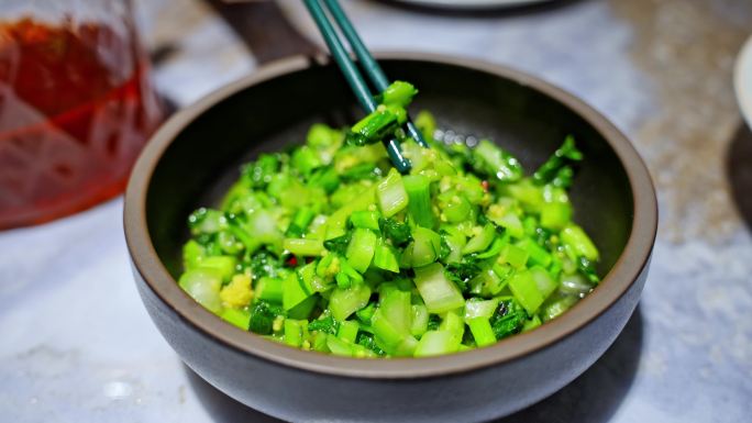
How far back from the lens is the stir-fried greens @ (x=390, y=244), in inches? I'd estimate 12.7 in.
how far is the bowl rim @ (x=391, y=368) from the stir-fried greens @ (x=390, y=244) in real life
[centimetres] approx 5.2 cm
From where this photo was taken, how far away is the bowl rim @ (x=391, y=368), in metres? About 0.281 m from the camera.
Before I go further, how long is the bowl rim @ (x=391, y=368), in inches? Somewhere around 6.0 in.
